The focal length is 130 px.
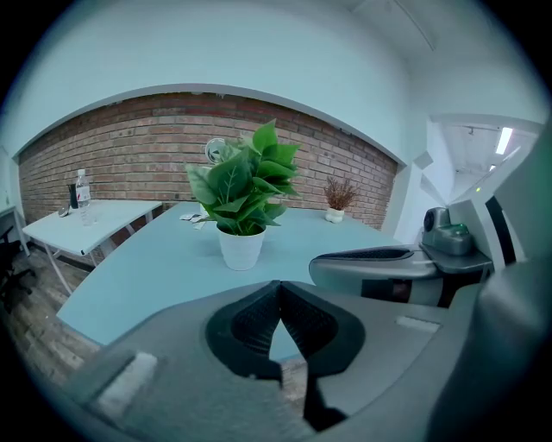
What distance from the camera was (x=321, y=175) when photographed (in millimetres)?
917

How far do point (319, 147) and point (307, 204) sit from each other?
0.427 m

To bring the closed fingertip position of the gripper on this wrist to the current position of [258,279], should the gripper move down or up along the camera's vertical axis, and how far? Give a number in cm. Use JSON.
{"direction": "down", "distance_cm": 7.2}

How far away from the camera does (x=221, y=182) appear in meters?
0.183

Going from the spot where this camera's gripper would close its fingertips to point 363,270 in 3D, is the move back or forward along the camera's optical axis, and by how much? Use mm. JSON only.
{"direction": "back", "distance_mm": 37}

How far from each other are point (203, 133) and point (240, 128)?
218 mm

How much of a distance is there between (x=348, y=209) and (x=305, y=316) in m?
1.225

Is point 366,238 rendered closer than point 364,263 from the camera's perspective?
No

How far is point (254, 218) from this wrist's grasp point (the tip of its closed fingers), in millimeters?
137

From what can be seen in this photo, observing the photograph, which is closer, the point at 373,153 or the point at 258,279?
the point at 258,279

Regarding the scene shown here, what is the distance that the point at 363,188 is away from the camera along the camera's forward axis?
1.086 meters

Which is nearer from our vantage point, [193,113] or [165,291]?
[165,291]

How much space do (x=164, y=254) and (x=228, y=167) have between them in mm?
281

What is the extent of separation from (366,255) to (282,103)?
0.873 meters

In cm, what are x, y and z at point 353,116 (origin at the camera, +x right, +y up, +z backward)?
(53.7, 72.7, -69.8)

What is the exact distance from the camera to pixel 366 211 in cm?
119.3

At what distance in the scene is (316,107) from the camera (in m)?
0.621

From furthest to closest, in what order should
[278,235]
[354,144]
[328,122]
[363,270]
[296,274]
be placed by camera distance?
[354,144], [328,122], [278,235], [296,274], [363,270]

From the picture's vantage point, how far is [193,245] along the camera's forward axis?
32.0cm

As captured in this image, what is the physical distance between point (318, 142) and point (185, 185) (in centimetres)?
92.8

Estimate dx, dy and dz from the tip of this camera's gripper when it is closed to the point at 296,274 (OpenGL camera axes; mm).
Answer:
(36, -74, -172)

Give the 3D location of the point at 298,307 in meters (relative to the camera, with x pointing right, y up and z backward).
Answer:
(0.015, -0.060, -0.078)

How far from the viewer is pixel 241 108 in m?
0.617

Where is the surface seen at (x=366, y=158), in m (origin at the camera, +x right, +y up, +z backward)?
(0.808, 0.551, -0.985)

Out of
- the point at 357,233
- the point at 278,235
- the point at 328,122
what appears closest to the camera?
the point at 278,235

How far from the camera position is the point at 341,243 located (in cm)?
47.3

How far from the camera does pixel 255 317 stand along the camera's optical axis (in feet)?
0.225
